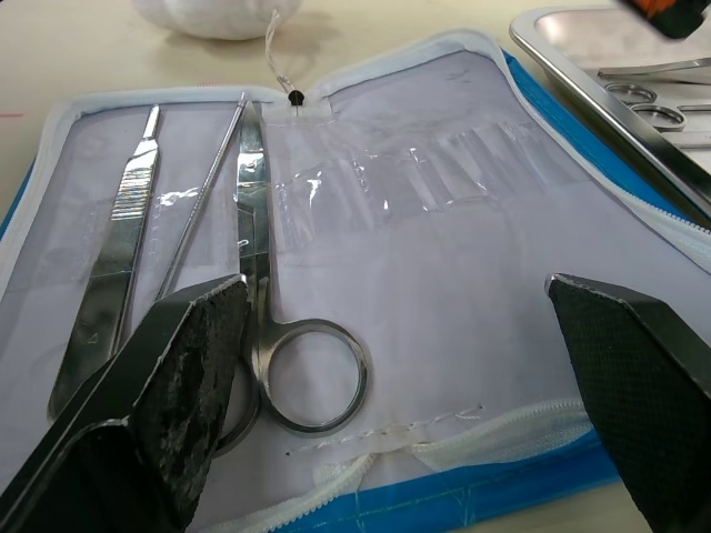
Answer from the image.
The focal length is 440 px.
### closest to cam between the spot at (260, 160) and the spot at (4, 257)? Return JSON.
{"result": "spot at (4, 257)"}

### What's the 3D distance the flat silver handle located at (117, 244) to the spot at (383, 502), in mm? Return JSON.
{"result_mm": 89}

### Estimate the distance between the camera and the flat silver handle located at (117, 244). Give it in mm. Return JSON.
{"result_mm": 112}

### Would you say the spot at (188, 374) is behind the spot at (483, 401), depth-wise, from the camera's view? Return JSON.
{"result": false}

### Where along the depth axis is the spot at (424, 329), counting from the camera, in mm? Return JSON.
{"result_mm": 100}

### how far away is the spot at (260, 160) from the spot at (483, 401)
Give it in mm. Return JSON.
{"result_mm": 96}

### Which one's nearer, the spot at (497, 209) or the spot at (383, 502)? Return JSON.
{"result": "spot at (383, 502)"}

